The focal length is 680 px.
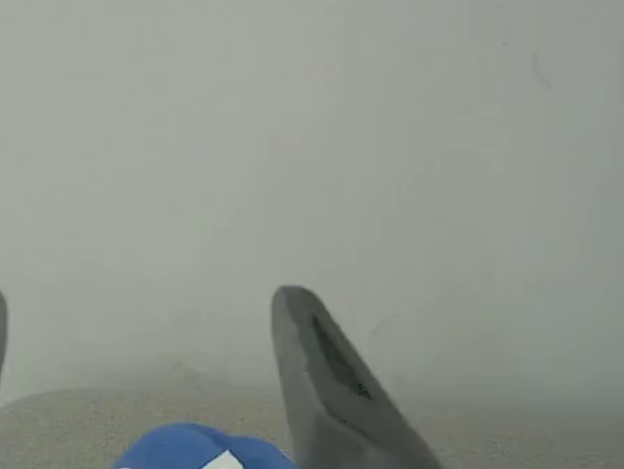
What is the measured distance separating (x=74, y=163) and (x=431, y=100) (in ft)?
0.947

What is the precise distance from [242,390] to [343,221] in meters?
0.220

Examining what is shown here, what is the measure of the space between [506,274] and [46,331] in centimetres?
42.9

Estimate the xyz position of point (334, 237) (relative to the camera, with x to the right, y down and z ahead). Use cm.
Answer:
(1.7, 0.3, 59.5)

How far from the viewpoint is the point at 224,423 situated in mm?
517

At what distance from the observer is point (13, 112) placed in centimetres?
53.7

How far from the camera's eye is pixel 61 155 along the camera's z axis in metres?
0.559

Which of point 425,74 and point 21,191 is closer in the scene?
point 425,74

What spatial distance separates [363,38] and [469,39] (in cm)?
7.1

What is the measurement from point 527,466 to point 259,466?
180mm

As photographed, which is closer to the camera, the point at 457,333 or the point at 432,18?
the point at 432,18

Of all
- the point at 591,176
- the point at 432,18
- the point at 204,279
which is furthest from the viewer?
the point at 204,279

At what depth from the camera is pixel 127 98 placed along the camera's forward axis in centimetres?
52.9

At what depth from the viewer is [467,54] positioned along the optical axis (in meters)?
0.508

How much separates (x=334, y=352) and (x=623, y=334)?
60.2cm

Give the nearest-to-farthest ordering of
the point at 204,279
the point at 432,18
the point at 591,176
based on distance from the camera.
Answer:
the point at 432,18
the point at 591,176
the point at 204,279

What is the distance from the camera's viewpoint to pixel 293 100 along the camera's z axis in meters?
0.529

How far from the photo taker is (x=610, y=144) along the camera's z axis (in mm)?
543

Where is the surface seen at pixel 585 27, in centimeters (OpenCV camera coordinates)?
(17.8, -13.8, 49.7)

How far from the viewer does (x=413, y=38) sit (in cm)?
50.3

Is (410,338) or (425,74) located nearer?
(425,74)

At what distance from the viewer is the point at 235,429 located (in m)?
0.514

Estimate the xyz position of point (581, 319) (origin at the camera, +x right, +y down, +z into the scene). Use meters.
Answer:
(0.218, 0.070, 0.630)
